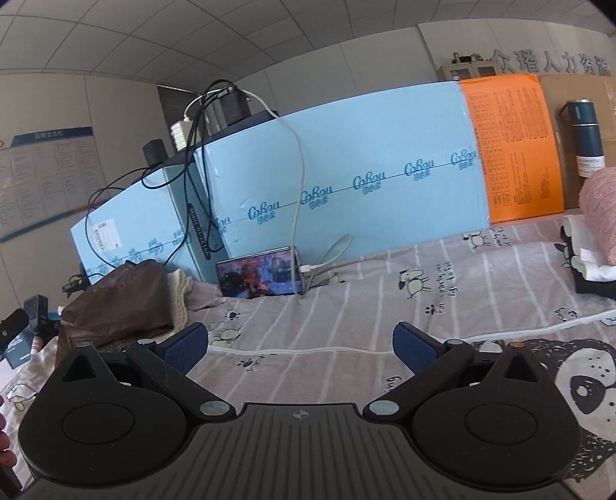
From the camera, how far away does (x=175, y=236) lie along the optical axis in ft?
1.64

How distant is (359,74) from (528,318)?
13.191 ft

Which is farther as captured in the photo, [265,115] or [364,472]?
[265,115]

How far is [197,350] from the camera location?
113 mm

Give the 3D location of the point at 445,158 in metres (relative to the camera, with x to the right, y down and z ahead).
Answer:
(0.233, -0.155, 0.398)

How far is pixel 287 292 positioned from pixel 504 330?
30.1 cm

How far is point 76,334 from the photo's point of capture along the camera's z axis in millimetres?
353

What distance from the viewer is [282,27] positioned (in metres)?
2.46

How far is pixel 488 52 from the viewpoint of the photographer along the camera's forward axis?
2533 mm

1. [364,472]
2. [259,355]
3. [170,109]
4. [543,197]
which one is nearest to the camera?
[364,472]

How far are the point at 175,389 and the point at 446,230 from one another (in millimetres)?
466

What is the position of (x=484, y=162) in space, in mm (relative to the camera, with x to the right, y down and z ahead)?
(342, -172, 431)

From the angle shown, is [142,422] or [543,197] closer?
[142,422]

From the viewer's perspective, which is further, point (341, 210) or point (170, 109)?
point (170, 109)

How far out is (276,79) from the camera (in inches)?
141.97

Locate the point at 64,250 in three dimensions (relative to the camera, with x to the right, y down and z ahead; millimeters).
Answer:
(-1727, -35, 1595)

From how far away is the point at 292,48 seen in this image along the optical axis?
10.174 ft

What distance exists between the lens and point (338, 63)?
3.30 m

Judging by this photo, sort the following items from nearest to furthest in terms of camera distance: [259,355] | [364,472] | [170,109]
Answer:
1. [364,472]
2. [259,355]
3. [170,109]

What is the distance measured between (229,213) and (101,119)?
8.660ft

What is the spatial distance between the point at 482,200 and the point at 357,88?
12.101ft

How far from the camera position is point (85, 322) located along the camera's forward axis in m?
0.37

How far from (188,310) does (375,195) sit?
0.36m
